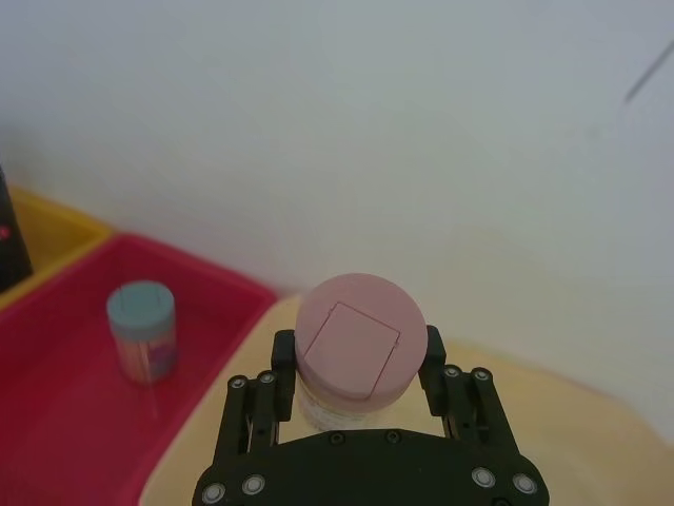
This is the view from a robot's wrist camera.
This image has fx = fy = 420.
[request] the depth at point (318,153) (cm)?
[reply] Approx. 31.7 centimetres
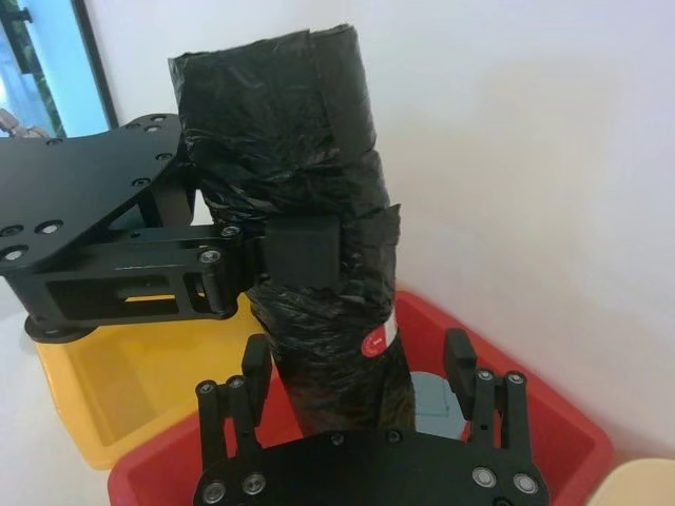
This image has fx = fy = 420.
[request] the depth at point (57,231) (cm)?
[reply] Approx. 11.9 centimetres
